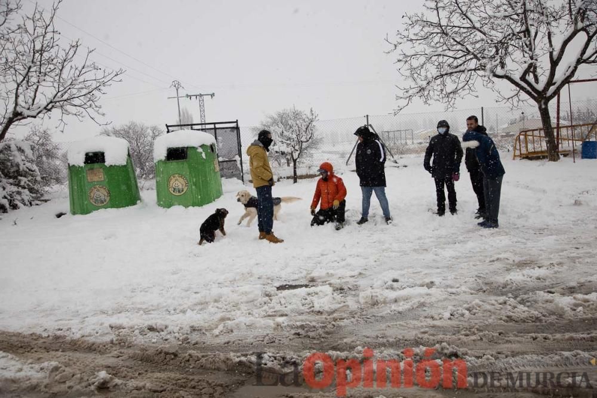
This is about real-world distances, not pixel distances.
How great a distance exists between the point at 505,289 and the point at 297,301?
199cm

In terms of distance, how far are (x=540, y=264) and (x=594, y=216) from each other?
2861 mm

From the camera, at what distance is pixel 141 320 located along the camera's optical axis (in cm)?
310

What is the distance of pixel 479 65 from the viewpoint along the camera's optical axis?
1252cm

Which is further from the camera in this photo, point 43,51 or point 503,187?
point 43,51

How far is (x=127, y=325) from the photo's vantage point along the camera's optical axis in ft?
9.96

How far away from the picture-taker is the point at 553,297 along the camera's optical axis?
286 cm

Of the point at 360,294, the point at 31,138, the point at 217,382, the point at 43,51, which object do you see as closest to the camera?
the point at 217,382

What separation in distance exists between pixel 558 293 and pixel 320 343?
87.3 inches

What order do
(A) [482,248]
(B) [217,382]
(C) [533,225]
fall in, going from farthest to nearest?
(C) [533,225] > (A) [482,248] > (B) [217,382]

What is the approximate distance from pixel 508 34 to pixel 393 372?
13.8 meters

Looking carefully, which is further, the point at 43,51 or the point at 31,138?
the point at 31,138

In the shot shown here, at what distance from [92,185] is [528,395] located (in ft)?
33.9

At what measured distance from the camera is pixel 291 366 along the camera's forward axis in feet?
7.37

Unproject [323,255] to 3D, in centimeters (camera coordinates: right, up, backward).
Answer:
(38, -83, -490)

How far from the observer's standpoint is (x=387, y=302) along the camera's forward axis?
3.13 m

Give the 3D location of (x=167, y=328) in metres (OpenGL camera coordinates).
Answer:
(-1.16, -1.15, -2.94)

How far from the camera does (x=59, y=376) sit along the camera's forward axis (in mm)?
2229

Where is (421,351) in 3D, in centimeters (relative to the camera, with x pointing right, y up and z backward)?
(85, -105, -227)

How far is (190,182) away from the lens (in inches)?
360

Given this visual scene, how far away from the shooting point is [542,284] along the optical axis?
125 inches

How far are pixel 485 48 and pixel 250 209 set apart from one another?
37.6ft

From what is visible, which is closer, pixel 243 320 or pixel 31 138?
pixel 243 320
